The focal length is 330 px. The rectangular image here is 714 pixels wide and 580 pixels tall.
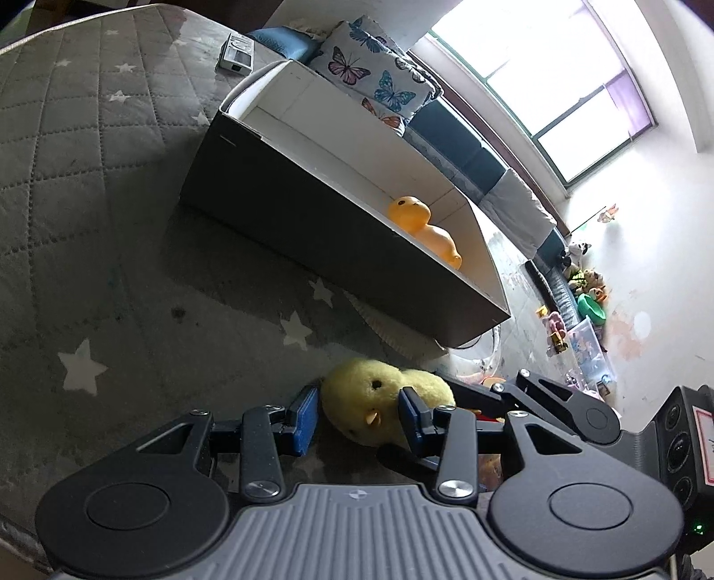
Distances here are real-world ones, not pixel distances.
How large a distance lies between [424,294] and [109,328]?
0.212 meters

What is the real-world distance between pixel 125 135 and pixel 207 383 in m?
0.200

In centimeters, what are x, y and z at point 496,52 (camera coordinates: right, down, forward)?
(108.5, -207.3, 183.9)

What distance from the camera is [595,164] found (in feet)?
7.649

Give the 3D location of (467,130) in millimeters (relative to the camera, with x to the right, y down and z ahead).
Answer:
(643, -1097, 1688)

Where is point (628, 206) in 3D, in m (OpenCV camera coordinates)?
(2.215, -0.891, 1.957)

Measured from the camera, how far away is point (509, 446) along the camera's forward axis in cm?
8.2

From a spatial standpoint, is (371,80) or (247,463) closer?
(247,463)

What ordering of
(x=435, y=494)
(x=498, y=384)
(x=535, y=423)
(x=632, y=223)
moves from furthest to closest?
1. (x=632, y=223)
2. (x=498, y=384)
3. (x=535, y=423)
4. (x=435, y=494)

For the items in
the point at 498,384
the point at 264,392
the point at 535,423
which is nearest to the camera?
the point at 535,423

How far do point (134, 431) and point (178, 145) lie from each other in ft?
0.693

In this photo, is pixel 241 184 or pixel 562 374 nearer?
pixel 241 184

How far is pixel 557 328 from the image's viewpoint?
677mm

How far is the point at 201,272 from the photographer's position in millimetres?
178

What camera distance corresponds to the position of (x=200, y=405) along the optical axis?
5.61 inches

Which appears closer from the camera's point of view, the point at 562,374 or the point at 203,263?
the point at 203,263

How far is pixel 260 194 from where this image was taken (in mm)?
181

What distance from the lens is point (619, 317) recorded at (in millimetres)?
1816

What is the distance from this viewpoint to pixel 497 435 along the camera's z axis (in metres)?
0.092

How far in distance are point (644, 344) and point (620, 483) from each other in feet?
7.820

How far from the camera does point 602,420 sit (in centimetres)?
16.9

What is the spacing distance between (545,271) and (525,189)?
27.95 inches

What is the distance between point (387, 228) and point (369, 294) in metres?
0.068
